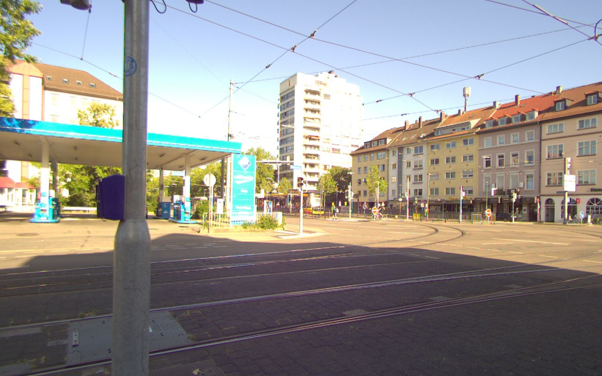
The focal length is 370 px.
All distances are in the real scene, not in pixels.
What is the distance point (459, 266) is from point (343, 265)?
261 centimetres

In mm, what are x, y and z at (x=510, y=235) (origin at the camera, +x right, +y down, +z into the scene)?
(9423, 2097, 16769)

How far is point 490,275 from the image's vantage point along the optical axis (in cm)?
728

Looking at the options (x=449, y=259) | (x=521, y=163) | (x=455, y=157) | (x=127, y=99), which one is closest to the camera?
(x=127, y=99)

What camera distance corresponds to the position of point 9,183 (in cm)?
4439

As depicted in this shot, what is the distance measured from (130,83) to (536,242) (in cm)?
1629

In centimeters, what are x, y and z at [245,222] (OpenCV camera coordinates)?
(-285, 171, 1885)

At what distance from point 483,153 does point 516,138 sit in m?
5.65

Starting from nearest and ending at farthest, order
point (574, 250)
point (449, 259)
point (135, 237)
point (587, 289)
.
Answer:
point (587, 289)
point (449, 259)
point (574, 250)
point (135, 237)

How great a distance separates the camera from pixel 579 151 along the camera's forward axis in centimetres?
5149

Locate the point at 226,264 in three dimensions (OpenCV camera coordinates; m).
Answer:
(-1.65, 1.62, 8.08)

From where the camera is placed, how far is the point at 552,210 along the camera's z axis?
2120 inches

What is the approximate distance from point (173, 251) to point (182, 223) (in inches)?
505

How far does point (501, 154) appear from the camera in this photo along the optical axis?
60.5 meters

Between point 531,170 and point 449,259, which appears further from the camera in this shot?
point 531,170

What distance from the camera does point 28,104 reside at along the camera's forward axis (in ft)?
158

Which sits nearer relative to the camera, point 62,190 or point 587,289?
point 587,289

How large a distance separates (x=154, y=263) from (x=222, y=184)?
26.5m

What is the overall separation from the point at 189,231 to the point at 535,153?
56.9 metres

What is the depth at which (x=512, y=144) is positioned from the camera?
194ft

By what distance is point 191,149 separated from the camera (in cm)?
2395

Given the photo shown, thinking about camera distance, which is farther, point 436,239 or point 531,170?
point 531,170

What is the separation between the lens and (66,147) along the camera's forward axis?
2445 cm
